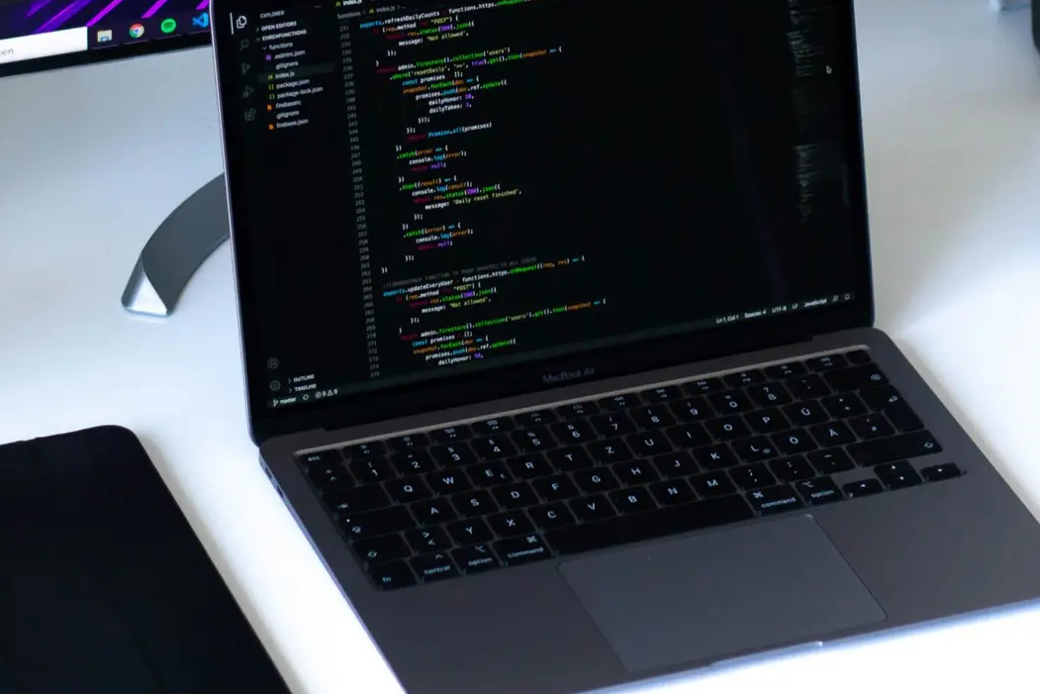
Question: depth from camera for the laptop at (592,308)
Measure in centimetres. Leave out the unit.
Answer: 162.2

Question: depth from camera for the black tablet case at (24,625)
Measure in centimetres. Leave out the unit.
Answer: 148.7

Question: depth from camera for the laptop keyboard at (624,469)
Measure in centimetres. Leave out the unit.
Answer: 157.5

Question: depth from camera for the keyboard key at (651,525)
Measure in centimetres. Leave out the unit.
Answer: 154.6

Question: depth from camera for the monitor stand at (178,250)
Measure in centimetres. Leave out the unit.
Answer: 170.0

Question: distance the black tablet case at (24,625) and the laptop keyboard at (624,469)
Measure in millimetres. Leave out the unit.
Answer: 252

